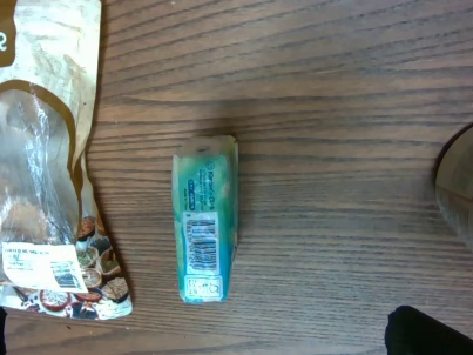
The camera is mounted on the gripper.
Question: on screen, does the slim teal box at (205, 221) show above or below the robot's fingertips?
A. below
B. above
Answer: B

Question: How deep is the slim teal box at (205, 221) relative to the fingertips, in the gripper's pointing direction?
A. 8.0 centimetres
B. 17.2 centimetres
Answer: A

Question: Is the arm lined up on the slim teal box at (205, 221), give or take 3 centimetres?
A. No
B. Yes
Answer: B

